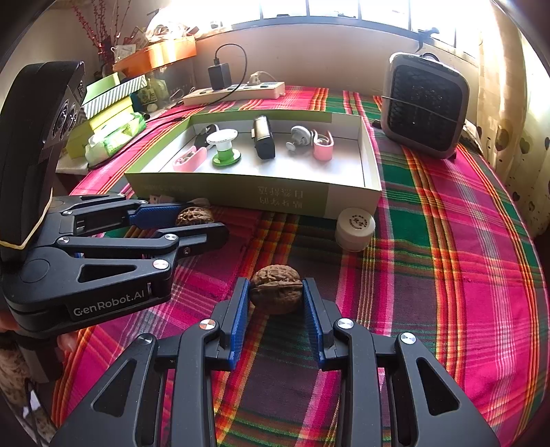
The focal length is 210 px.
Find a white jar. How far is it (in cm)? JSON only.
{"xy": [356, 227], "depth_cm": 13.2}
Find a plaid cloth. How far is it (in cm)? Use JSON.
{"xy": [447, 241], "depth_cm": 13.7}
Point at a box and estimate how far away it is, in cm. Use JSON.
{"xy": [261, 196], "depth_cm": 15.8}
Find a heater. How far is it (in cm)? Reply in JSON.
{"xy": [425, 105], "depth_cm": 17.2}
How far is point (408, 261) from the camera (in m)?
0.131
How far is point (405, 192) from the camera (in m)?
0.176
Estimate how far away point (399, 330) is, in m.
0.103
